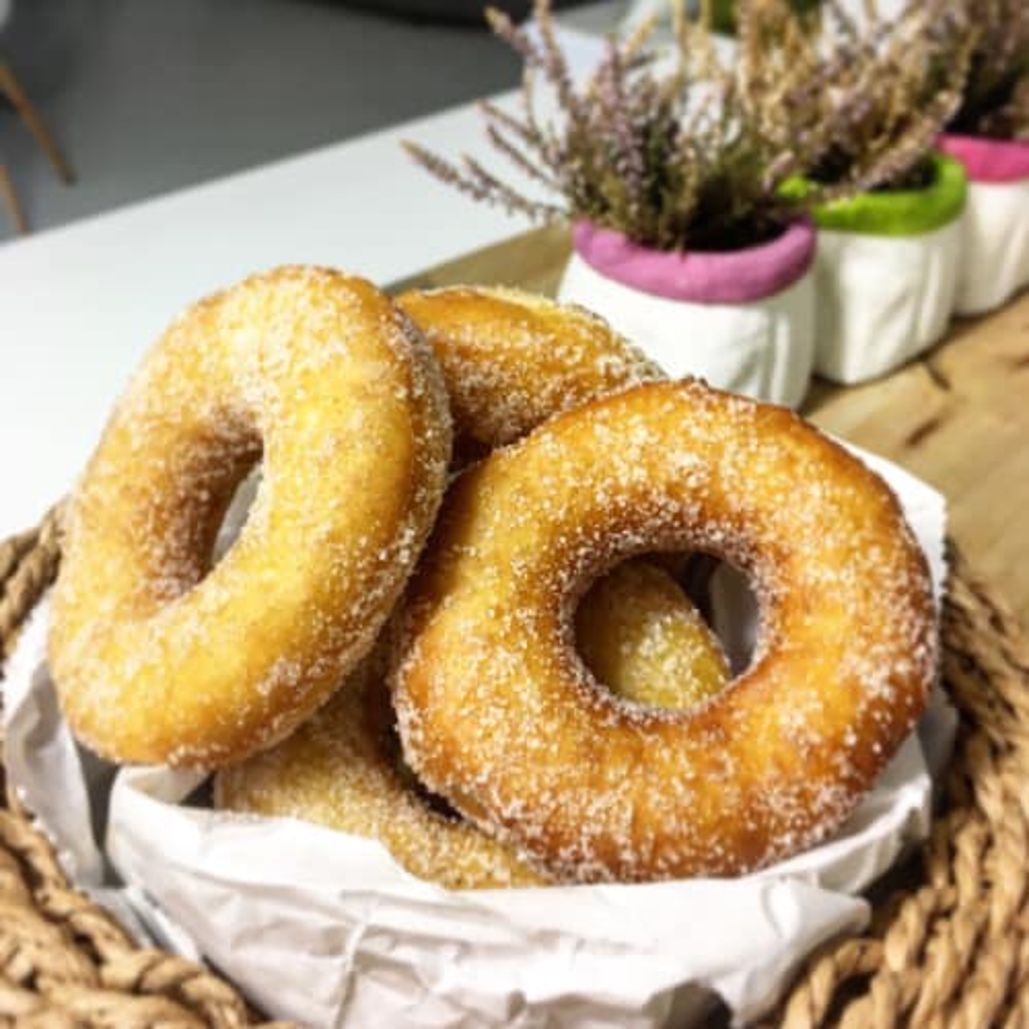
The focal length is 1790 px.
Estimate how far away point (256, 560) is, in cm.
51.1
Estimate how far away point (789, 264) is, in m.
0.692
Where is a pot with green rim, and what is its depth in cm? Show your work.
Position in the image: (885, 272)
Endpoints: (840, 381), (937, 155)
Apparent span = sqrt((937 - 840)^2 + (381 - 155)^2) = 246 px
True span ≈ 10.6 cm
Distance from the camera = focal length * true span / apparent span = 1790 * 10.6 / 246 = 77.1 cm
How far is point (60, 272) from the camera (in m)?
0.857
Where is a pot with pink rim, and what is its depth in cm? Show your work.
Position in the image: (706, 307)
Endpoints: (566, 268), (811, 336)
Apparent span = sqrt((811 - 566)^2 + (336 - 268)^2) = 254 px
True span ≈ 9.9 cm
Distance from the camera = focal length * true span / apparent span = 1790 * 9.9 / 254 = 69.8 cm
